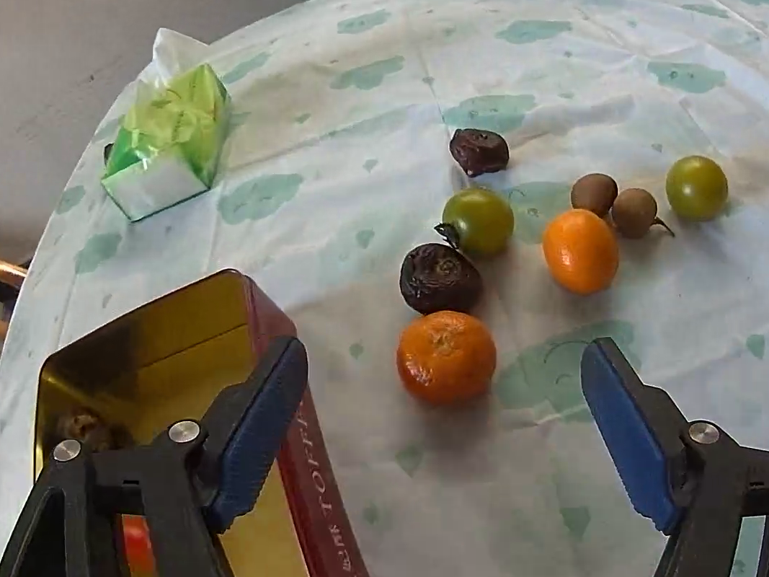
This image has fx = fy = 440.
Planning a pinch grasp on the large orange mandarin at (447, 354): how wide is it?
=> 1.6 inches
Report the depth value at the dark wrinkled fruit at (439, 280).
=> 8.0 inches
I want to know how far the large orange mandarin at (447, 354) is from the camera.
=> 6.8 inches
